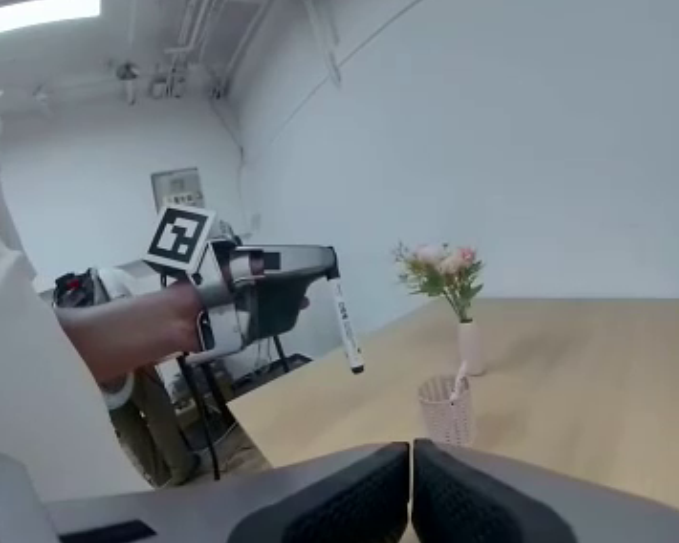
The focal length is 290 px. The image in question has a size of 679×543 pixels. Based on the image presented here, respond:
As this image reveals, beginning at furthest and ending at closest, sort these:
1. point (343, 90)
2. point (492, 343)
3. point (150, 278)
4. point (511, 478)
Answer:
point (150, 278)
point (343, 90)
point (492, 343)
point (511, 478)

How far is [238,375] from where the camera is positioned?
2.944 metres

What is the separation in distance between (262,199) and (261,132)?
1.981 ft

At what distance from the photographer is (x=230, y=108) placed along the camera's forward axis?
3.029 meters

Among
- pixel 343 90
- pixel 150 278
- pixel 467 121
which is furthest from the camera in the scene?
pixel 150 278

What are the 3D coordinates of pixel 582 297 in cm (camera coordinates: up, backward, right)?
(-7.7, -78.0, 84.2)

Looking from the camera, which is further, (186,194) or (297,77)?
(186,194)

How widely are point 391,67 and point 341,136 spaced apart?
0.503m

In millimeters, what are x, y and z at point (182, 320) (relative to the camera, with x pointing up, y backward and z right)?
(-48, -299, -167)

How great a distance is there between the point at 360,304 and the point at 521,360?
1388 mm

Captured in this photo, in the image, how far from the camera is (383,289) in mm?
1685

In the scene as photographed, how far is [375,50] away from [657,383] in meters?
1.727

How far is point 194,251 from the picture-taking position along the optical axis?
0.283 m

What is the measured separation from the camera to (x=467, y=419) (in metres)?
0.375

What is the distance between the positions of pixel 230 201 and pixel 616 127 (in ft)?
10.439

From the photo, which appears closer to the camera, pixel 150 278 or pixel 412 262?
pixel 412 262

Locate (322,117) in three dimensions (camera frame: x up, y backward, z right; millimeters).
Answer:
(976, -1779, -139)

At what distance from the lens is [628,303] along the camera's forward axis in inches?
24.00

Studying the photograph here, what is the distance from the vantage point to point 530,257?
924 millimetres

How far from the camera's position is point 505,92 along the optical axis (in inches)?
33.87

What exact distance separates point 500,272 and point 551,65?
2.629 feet

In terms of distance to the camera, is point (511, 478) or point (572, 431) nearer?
point (511, 478)

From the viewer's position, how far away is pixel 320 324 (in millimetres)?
2472
